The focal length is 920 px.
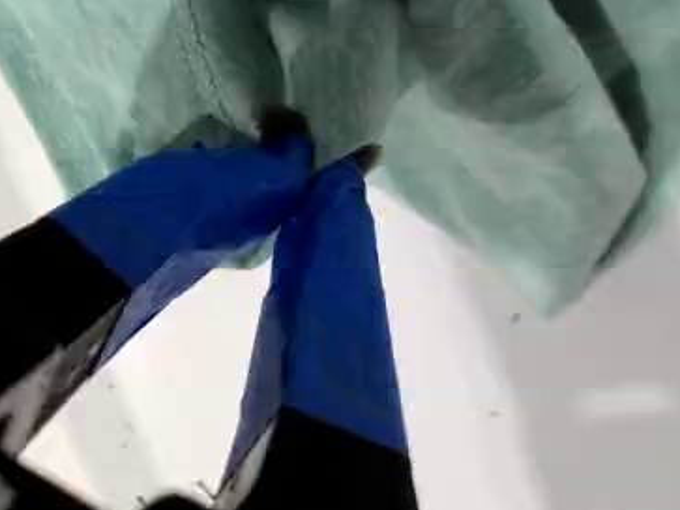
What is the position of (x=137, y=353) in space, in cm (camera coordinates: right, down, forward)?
(-6.5, 3.2, 29.5)

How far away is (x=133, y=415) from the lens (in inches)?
12.13

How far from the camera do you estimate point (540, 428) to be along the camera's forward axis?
0.246 m

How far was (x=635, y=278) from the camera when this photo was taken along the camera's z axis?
0.709 feet

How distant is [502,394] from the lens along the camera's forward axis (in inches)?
9.69

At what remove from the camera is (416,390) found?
258 millimetres

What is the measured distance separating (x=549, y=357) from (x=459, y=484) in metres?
0.054

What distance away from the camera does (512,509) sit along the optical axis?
0.857 feet

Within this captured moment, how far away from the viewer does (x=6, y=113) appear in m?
0.273

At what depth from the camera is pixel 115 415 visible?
0.312 metres

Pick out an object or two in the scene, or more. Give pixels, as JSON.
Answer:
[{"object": "tshirt", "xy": [448, 4]}]

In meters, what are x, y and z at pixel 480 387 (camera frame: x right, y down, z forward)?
(0.037, 0.035, 0.248)
